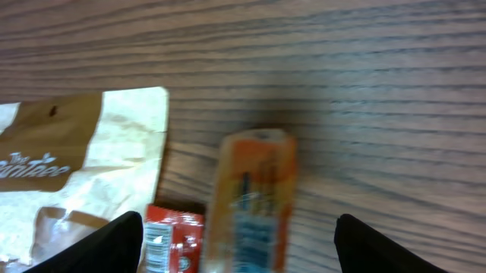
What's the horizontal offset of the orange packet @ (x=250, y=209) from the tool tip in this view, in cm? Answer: 0.4 centimetres right
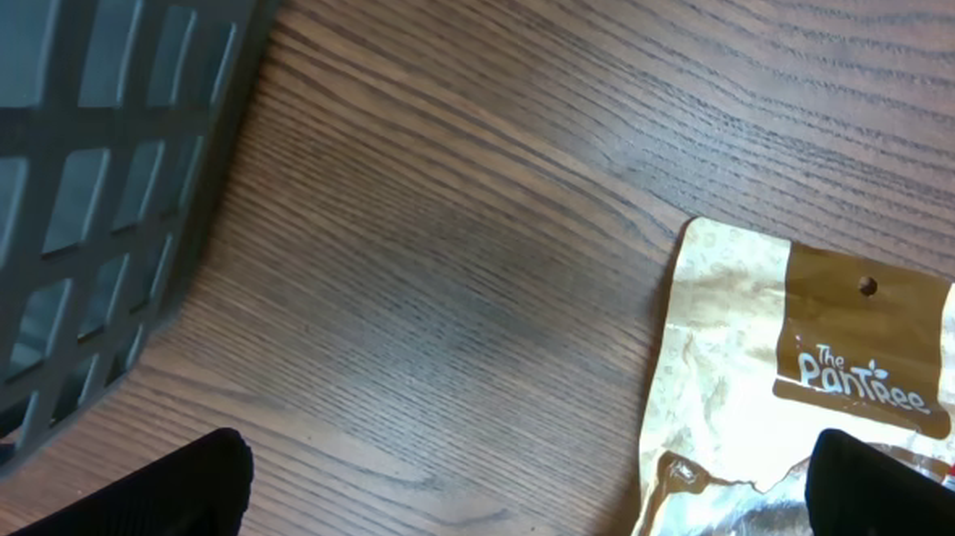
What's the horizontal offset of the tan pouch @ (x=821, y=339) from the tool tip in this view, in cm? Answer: 11.9 centimetres right
